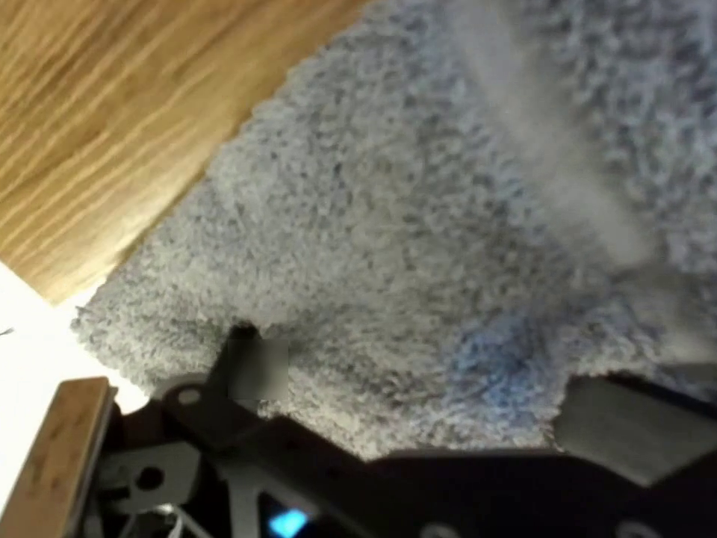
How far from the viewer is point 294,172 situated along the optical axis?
11.6cm

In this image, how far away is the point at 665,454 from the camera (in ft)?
0.364

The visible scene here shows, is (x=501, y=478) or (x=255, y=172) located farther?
(x=255, y=172)

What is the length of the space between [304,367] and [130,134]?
73 mm

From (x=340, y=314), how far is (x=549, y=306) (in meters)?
0.047

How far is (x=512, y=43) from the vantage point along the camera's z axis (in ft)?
0.320

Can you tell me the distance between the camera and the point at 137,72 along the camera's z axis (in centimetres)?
11.4

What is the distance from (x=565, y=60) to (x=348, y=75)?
38 millimetres

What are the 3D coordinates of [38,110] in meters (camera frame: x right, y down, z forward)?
(-0.077, -0.038, 0.126)

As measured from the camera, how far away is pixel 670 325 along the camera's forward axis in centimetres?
11.7

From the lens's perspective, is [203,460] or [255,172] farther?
[255,172]

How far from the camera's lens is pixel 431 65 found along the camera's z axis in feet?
0.329

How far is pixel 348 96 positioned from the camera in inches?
4.16

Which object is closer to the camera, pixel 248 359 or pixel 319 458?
pixel 319 458

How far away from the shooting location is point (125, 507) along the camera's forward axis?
92 millimetres

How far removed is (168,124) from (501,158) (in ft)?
0.236

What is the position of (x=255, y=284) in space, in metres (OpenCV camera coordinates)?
(-0.026, 0.004, 0.135)
